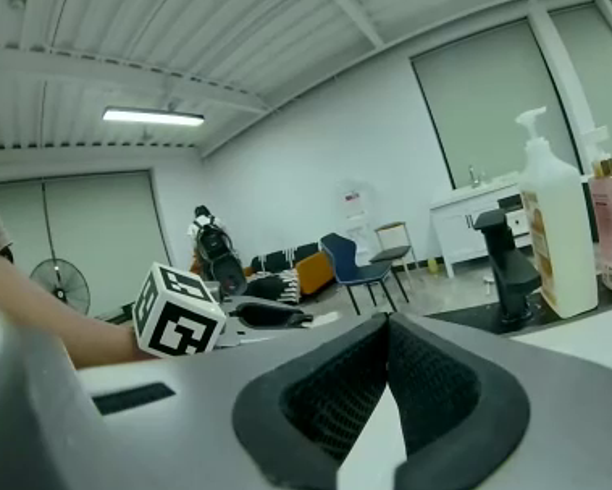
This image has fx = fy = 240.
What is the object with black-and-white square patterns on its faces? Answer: It is a cube bearing printed fiducial-style markers.
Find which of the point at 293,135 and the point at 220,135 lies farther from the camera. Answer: point at 220,135
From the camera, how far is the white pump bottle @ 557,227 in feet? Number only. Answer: 0.7
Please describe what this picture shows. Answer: The picture shows a tilted, wide-angle view of a room with pale walls, in which dark gripper fingers appear in the foreground, a patterned cube and pump bottles stand nearby, and chairs, an orange sofa, a fan and a person wearing a backpack are visible in the background.
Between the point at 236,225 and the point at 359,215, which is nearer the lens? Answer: point at 359,215
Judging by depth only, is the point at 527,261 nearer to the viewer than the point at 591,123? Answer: Yep
